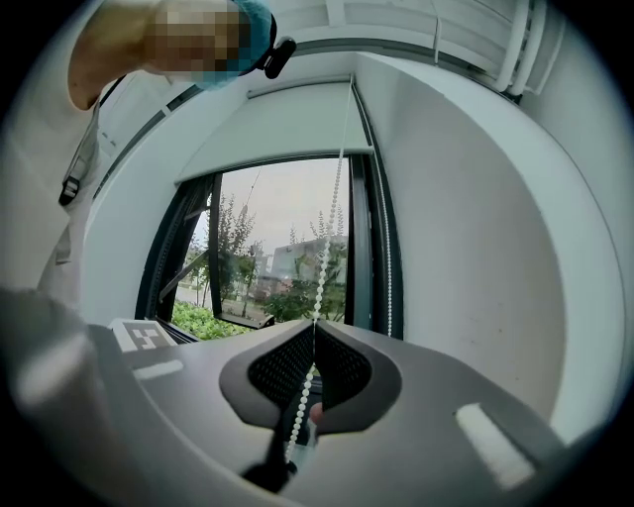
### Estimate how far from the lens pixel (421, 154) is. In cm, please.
Somewhere near 15.9 cm.

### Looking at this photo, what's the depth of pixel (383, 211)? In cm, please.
About 29.4 cm from the camera.

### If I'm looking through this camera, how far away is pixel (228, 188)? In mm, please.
About 607 mm from the camera.

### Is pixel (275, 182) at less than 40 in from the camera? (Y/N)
Y

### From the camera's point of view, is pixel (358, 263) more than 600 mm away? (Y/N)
N

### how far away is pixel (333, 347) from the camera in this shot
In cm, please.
8.3 cm, roughly.

